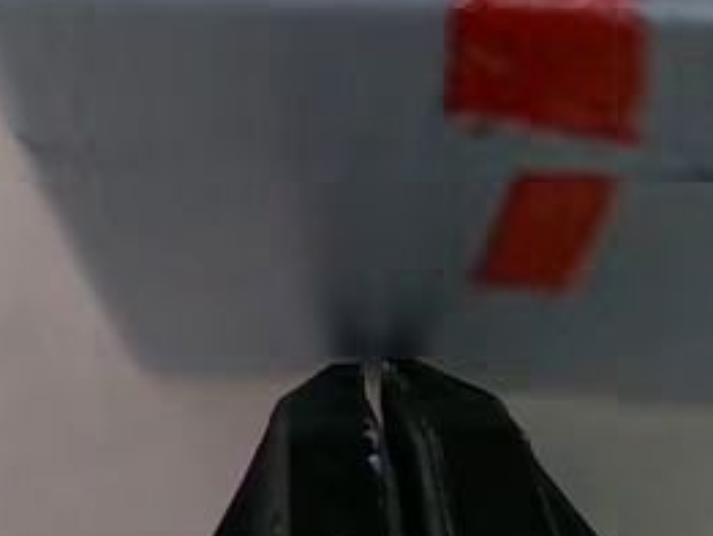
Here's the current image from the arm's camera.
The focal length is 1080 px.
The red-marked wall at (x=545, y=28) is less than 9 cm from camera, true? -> yes
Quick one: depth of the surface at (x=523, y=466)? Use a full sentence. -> The camera sees the surface at (x=523, y=466) at a depth of 7.5 cm.
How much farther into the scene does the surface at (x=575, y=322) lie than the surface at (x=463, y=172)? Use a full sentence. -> The front-to-back separation from the surface at (x=463, y=172) back to the surface at (x=575, y=322) is 2.0 cm.
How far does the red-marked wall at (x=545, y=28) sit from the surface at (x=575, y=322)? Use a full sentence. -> The real-world distance between the surface at (x=575, y=322) and the red-marked wall at (x=545, y=28) is approximately 3.6 cm.
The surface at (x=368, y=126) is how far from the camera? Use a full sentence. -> Judging by eye, the surface at (x=368, y=126) is 6.5 cm from the camera.
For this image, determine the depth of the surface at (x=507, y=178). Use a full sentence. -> From where the picture was taken, the surface at (x=507, y=178) is about 6.8 cm away.
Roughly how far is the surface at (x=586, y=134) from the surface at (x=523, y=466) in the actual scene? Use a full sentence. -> From the surface at (x=586, y=134) to the surface at (x=523, y=466) it is 2.4 cm.
